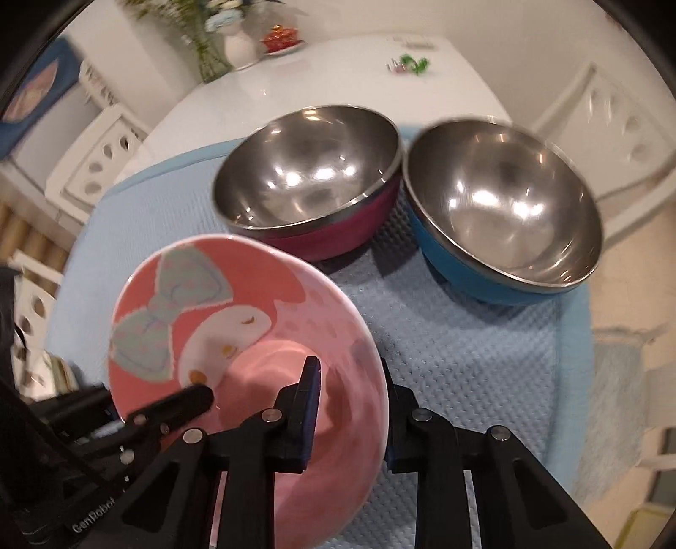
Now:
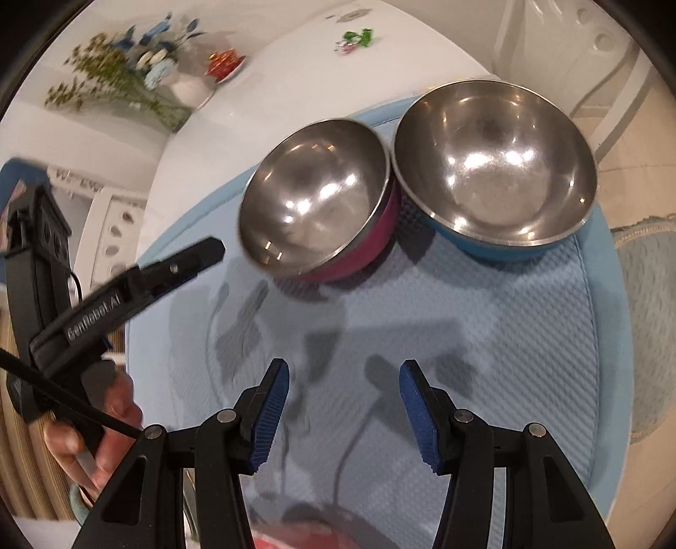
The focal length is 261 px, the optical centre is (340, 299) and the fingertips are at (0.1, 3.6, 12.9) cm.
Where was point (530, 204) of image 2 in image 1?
[523, 255]
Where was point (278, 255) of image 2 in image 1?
[243, 211]
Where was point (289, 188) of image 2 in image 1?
[286, 156]
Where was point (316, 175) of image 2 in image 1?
[319, 154]
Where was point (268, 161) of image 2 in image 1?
[280, 121]
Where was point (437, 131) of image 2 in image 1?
[457, 155]
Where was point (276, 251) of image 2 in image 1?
[242, 207]
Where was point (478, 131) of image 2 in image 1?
[496, 171]
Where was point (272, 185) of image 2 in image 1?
[272, 146]
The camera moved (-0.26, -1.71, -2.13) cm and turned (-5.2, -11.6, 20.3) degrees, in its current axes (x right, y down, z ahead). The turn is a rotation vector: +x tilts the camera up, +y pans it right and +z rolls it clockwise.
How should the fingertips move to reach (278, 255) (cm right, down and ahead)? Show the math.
In image 1: (243, 211)
Lens distortion: small
With the camera's turn undone = (243, 211) rotated by (5.2, 11.6, -20.3) degrees = (270, 220)
Disparity in y = 220 - 255 = -35 px
Pixels from centre = 220 - 299 = -79 px
Depth = (focal length × move down - pixels from centre × move ahead) / disparity = (261 × (-1.71) - (-79) × (-2.13)) / (-35) = (-446.31 - 168.27) / (-35) = -614.58 / (-35) = 17.6 cm
Right of the camera ≈ -4.3 cm
Down from the camera ≈ -3.0 cm
Offset = (right, down, depth) - fingertips = (-4.3, -3.0, 17.6) - (0.1, 3.6, 12.9) = (-4.4, -6.6, 4.7) cm
Would closing now pinch that exact spot? no
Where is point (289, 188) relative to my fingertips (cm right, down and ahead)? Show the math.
In image 1: (286, 156)
Lens distortion: too large to triangulate
Depth by eye ≈ 19.1 cm
Right of the camera ≈ -4.0 cm
Down from the camera ≈ -8.8 cm
Offset = (right, down, depth) - fingertips = (-4.0, -8.8, 19.1) - (0.1, 3.6, 12.9) = (-4.1, -12.4, 6.2) cm
Would closing now pinch that exact spot? no
